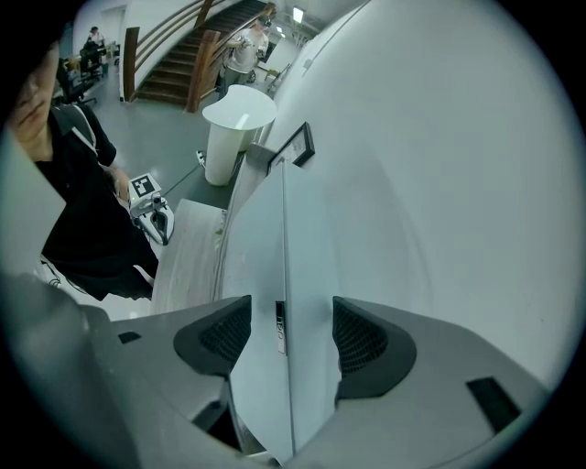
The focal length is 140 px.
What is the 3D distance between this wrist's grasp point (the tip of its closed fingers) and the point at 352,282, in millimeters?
88

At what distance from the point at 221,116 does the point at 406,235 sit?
1264 millimetres

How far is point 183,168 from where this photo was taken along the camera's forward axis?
1.28 meters

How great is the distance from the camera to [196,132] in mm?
1503

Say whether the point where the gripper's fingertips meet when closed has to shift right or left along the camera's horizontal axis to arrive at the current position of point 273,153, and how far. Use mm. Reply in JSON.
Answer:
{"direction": "left", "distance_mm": 63}

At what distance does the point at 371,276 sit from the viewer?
13.2 cm

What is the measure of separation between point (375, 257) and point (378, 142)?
0.15 m

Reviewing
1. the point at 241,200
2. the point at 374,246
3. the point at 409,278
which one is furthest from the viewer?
the point at 241,200

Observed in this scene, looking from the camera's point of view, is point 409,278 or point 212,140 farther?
point 212,140

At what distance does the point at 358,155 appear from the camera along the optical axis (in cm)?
18.1

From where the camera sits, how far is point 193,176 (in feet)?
4.33

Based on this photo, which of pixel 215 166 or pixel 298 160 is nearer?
pixel 298 160

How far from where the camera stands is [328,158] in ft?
0.81

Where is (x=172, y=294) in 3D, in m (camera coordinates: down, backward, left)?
(0.332, -0.566, 0.645)

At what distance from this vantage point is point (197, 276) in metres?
0.68

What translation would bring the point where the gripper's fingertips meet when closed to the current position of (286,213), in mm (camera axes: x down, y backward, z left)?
(-69, -7, -1)

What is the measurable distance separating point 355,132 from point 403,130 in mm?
91

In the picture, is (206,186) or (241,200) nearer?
(241,200)

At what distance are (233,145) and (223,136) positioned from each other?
13.3 cm

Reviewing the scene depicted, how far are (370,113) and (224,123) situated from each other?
1040mm

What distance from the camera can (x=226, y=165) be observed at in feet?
3.98

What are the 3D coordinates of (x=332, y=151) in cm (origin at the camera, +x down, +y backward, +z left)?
(-15.5, -23.8, -7.6)

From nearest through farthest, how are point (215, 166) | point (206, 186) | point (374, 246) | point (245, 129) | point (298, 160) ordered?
point (374, 246)
point (298, 160)
point (245, 129)
point (215, 166)
point (206, 186)

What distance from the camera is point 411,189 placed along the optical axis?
0.11 m

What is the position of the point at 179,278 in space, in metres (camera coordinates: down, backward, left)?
(0.251, -0.620, 0.624)

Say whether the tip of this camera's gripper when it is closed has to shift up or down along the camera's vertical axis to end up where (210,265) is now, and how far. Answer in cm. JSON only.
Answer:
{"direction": "down", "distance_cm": 14.0}

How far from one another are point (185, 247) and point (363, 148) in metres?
0.93
